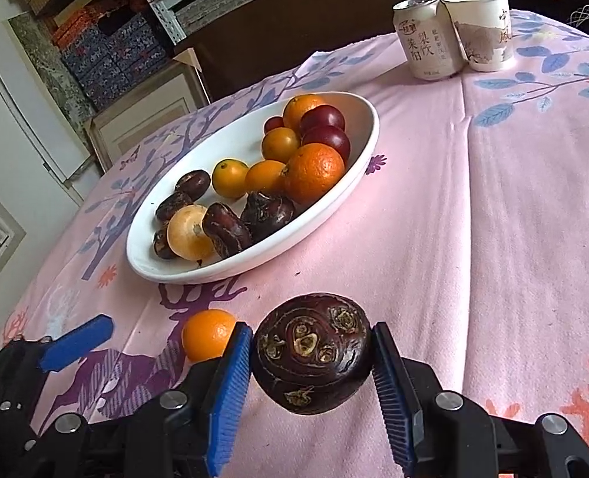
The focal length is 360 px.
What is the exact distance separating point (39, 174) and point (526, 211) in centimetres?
160.6

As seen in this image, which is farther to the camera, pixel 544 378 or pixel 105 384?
pixel 105 384

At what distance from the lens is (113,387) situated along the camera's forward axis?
241mm

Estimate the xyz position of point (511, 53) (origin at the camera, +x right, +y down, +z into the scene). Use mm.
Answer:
(225, -196, 295)

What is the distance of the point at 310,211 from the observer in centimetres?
21.8

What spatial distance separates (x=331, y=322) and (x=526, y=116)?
0.239 meters

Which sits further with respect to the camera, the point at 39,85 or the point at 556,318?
the point at 39,85

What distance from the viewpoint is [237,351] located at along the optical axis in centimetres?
10.3

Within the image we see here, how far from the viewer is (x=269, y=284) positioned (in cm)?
24.4

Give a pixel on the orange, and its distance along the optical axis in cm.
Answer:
(208, 334), 19.7 cm

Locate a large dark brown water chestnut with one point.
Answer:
(311,352)

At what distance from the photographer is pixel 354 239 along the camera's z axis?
23.7 centimetres

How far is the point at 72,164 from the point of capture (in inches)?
54.16

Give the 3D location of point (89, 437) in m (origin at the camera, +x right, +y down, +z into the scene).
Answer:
(-0.048, 0.046, 0.065)

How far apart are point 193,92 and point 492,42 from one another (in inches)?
43.77

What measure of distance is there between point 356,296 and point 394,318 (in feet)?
0.100

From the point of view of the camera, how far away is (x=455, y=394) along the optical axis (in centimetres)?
7.6

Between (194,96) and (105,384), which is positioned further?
(194,96)

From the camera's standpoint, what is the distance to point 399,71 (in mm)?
397
